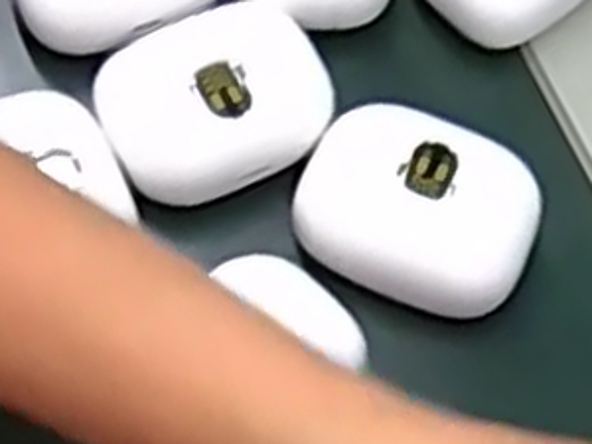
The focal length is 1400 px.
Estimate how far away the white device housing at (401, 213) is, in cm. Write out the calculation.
Edges: (306, 163), (531, 258)
True size ≈ 6.2 cm
Size in the image = √((531 - 306)² + (258 - 163)²) = 244 px
Depth = focal length × true size / size in the image = 1400 × 6.2 / 244 = 35.6 cm
